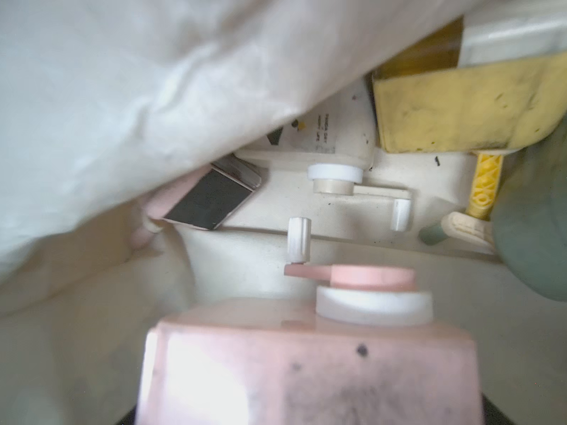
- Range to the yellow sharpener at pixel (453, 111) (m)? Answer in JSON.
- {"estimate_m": 0.111}
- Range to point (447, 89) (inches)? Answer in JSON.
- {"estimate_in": 4.1}
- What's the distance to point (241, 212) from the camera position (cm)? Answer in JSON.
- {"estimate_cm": 17.7}
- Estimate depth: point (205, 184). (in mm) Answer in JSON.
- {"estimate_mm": 142}
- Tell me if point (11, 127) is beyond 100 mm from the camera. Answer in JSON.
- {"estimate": false}
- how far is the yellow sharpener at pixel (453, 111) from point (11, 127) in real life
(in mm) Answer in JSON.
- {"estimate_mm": 153}
